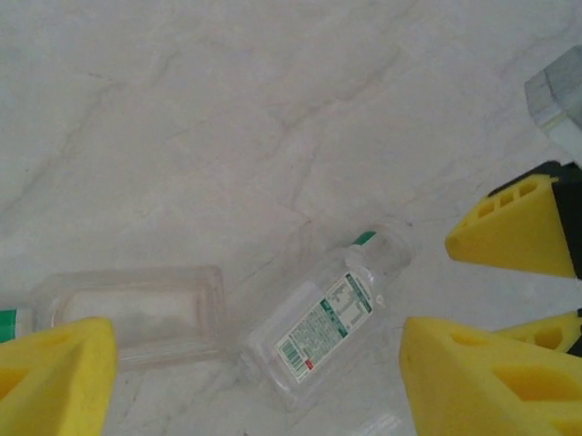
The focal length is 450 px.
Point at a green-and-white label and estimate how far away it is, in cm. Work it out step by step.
Position in the image: (338, 315)
Edge pixels: (309, 311), (341, 342)
Apparent size = sqrt((341 - 309)^2 + (342 - 311)^2) = 45 px
Physical size: about 2.8 cm
Distance from the camera = focal length * physical size / apparent size = 450 * 2.8 / 45 = 28.0 cm
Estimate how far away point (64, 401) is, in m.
0.07
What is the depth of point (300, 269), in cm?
34.1
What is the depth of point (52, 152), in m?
0.32
